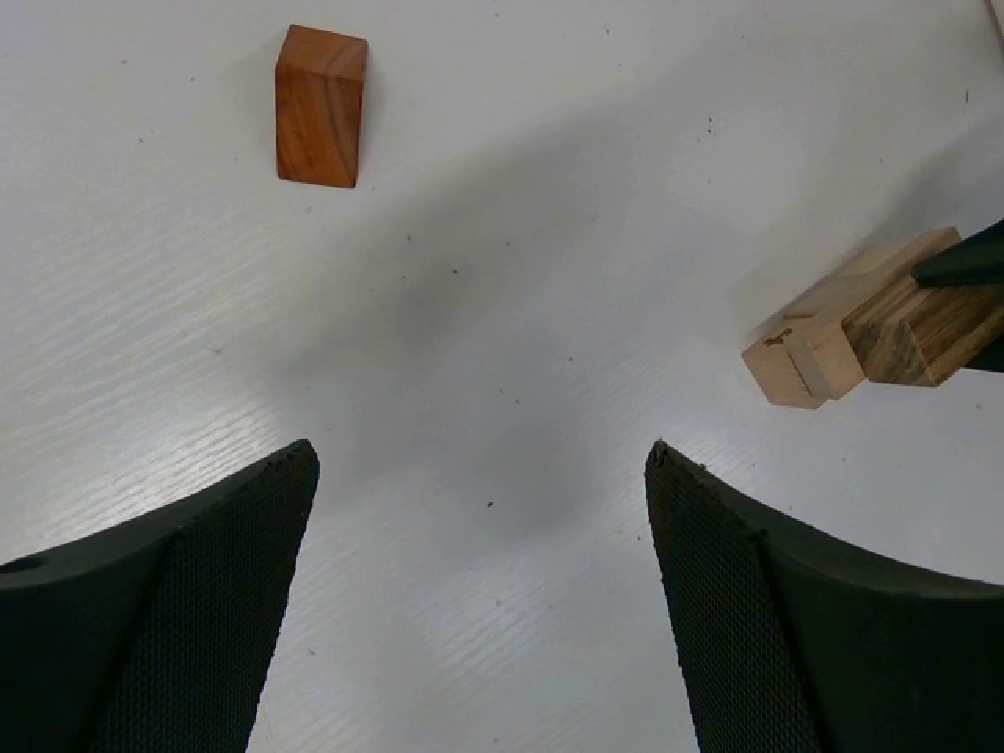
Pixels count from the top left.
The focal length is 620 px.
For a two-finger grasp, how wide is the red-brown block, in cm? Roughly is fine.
3 centimetres
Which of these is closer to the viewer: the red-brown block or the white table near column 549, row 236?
The red-brown block
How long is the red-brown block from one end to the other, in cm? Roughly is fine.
6 centimetres
